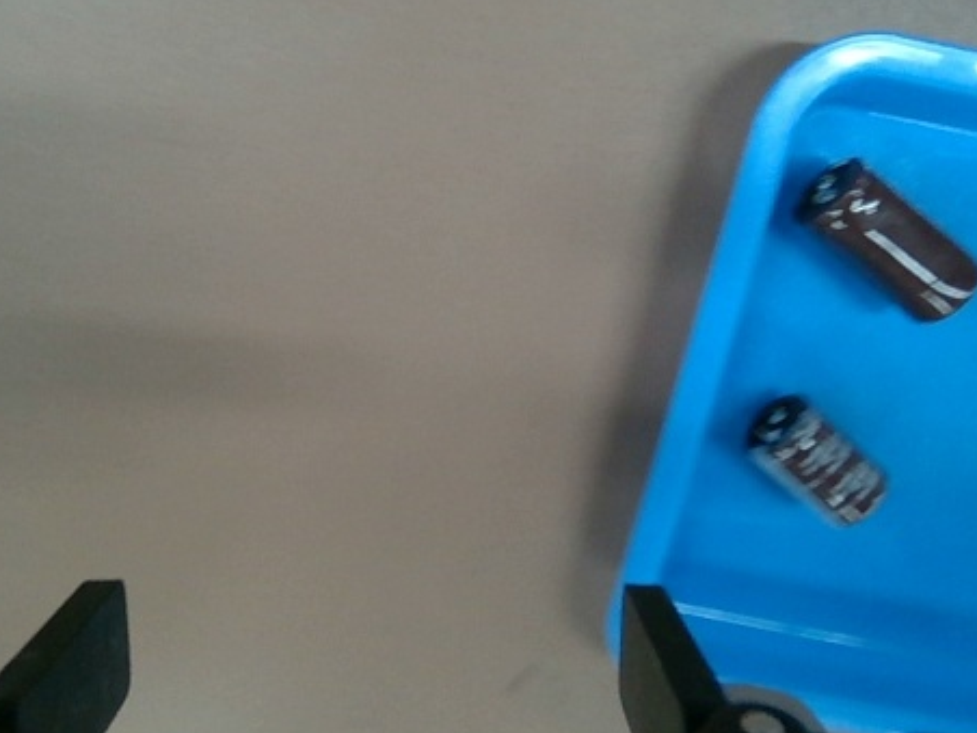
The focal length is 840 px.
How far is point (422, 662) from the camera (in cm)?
37.7
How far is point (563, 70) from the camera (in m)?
0.304
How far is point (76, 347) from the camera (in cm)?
34.2
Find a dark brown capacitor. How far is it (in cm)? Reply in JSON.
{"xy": [848, 204], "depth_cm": 28.4}
